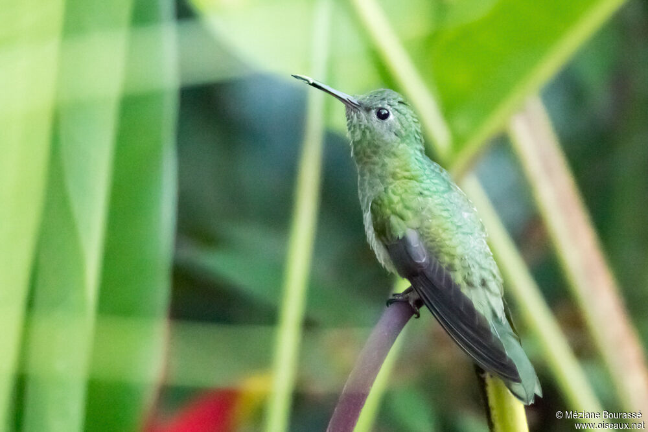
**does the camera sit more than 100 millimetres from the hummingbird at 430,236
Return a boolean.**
true

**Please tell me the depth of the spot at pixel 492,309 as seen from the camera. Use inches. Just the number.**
9

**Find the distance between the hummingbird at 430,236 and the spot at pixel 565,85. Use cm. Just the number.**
12

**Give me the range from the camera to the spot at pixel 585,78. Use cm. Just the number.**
33

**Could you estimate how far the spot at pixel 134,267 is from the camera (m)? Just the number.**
0.25

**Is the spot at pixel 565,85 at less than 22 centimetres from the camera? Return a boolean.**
false

